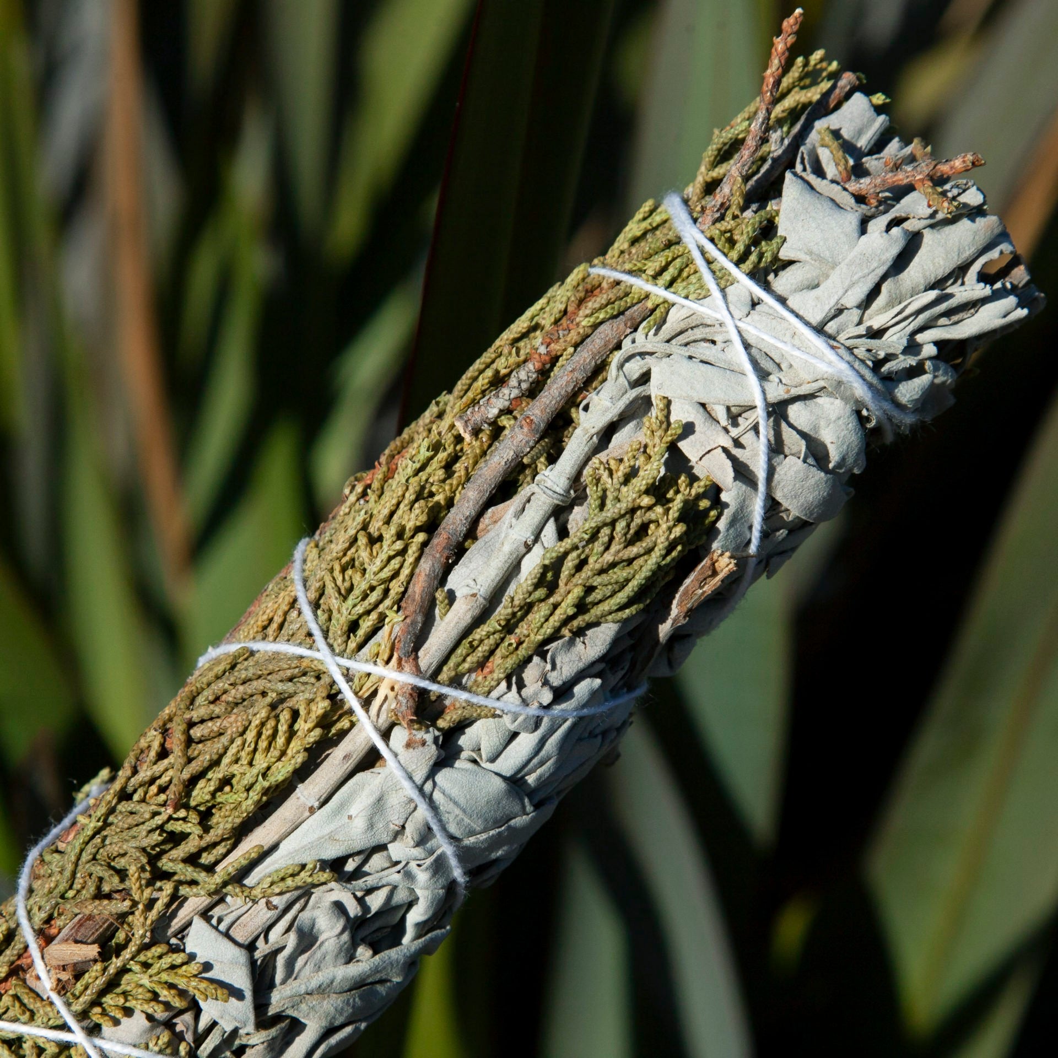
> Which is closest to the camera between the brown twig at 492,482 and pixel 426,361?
The brown twig at 492,482.
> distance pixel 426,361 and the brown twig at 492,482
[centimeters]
5.9 cm.
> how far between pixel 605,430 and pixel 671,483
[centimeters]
0.9 cm.
